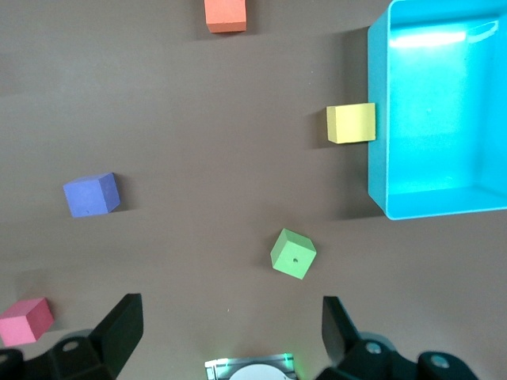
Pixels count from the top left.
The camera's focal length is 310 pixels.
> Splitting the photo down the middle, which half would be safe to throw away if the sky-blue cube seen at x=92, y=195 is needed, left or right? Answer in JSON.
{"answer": "right"}
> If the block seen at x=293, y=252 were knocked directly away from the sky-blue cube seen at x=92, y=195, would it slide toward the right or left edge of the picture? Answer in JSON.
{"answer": "right"}
